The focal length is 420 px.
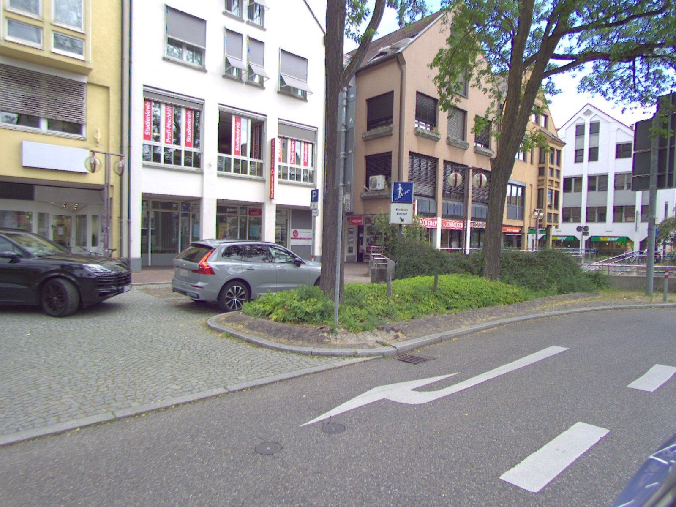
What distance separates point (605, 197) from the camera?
46.6 metres

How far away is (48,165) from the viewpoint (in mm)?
14000

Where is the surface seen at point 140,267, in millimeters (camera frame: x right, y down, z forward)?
(-7747, 536, 16262)

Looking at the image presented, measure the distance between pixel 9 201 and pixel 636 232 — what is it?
172ft

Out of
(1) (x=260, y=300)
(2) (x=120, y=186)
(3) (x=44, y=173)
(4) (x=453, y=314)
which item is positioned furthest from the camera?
(2) (x=120, y=186)

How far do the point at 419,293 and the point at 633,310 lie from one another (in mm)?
5623

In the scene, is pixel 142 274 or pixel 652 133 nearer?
pixel 652 133

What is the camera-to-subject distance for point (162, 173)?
16.7 meters

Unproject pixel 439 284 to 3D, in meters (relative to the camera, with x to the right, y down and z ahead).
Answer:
(2.36, 0.70, 9.86)

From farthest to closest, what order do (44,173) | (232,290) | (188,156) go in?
(188,156), (44,173), (232,290)

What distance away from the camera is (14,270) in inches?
320

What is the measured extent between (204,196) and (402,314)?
12.7 m

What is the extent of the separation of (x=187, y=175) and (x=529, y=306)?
13807mm

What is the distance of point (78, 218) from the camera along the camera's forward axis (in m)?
18.1

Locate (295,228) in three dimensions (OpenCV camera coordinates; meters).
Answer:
(-2.51, -1.38, 24.24)

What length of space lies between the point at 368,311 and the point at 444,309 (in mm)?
1739

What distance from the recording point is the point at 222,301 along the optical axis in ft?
31.2

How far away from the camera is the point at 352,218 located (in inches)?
1020

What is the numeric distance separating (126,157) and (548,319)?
1495cm

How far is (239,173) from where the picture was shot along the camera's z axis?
62.7ft

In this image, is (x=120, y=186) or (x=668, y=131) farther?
(x=120, y=186)

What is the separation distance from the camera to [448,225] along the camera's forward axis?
84.7 feet

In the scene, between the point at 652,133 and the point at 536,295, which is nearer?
the point at 536,295
